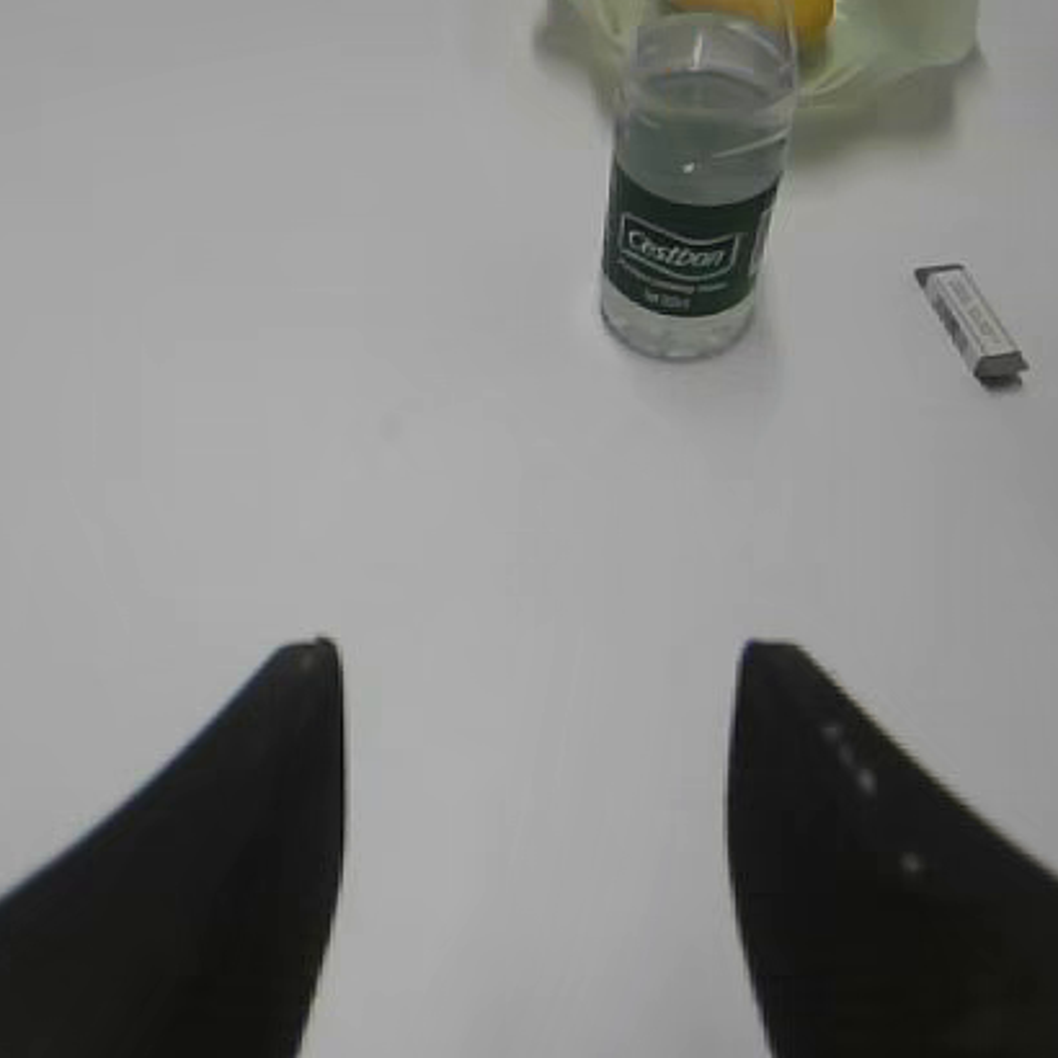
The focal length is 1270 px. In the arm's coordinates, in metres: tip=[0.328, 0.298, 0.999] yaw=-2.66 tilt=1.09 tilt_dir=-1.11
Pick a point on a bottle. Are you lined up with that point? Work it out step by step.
Bottle: at (708, 89)
Where the gripper would land if it went straight down: below the picture
Error right in the picture ~ 0.062 m
Error up in the picture ~ 0.279 m
Picture right, in the arm's axes = (cos(yaw), sin(yaw)) = (cos(-2.66), sin(-2.66)) = (-0.886, -0.463)
Picture up, in the arm's axes = (-sin(yaw), cos(yaw)) = (0.463, -0.886)
Move = error right * picture right + error up * picture up = 0.062 * (-0.886, -0.463) + 0.279 * (0.463, -0.886) = (0.074, -0.276) m
Target = tip + move = (0.328, 0.298) + (0.074, -0.276) = (0.402, 0.022) m
Length of the move = sqrt(0.074**2 + (-0.276)**2) = 0.286 m
Lined up (within 0.02 m)? 0.286 >= 0.02, so no
